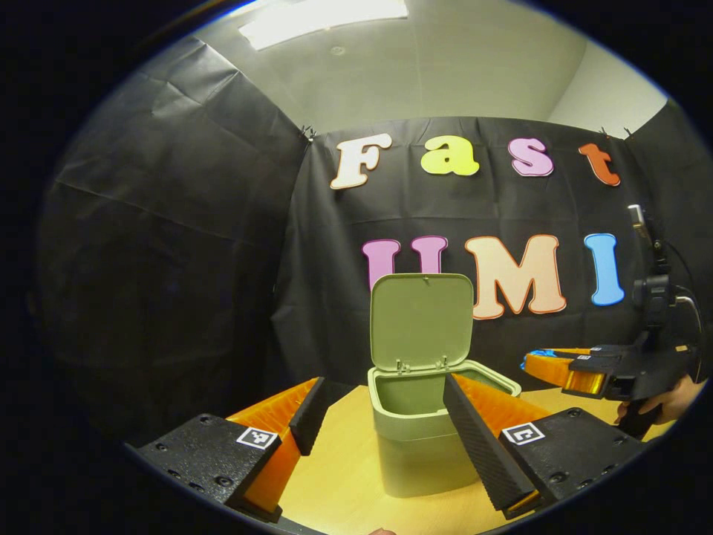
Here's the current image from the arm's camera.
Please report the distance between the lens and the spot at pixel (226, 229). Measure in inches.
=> The camera is 24.0 inches from the spot at pixel (226, 229).
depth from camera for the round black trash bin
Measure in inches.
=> I don't see the round black trash bin anywhere in the frame.
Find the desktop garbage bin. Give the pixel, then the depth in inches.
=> (423, 446), 7.5 inches
